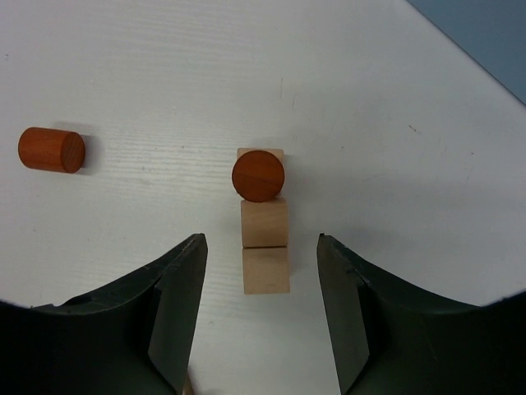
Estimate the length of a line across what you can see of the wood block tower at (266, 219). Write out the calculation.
Physical size ≈ 2.9 cm
Edges: (241, 222), (286, 218)
Apparent size = √((286 − 241)² + (222 − 218)²) = 45 px
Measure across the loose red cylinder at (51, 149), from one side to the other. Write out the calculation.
Physical size ≈ 2.8 cm
Edges: (49, 170), (54, 128)
Apparent size = √((54 − 49)² + (170 − 128)²) = 42 px
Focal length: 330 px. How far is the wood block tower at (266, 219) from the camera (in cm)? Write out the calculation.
Distance from the camera = focal length × physical size ÷ apparent size = 330 × 2.9 ÷ 45 = 21.3 cm
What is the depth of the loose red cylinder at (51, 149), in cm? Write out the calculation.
Distance from the camera = focal length × physical size ÷ apparent size = 330 × 2.8 ÷ 42 = 22.0 cm
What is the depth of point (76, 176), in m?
0.24
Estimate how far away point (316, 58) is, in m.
0.23
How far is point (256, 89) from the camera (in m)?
0.23
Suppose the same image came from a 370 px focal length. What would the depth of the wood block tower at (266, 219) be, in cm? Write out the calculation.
Distance from the camera = focal length × physical size ÷ apparent size = 370 × 2.9 ÷ 45 = 23.8 cm
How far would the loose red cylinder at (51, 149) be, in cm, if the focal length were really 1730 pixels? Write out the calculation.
Distance from the camera = focal length × physical size ÷ apparent size = 1730 × 2.8 ÷ 42 = 115.3 cm
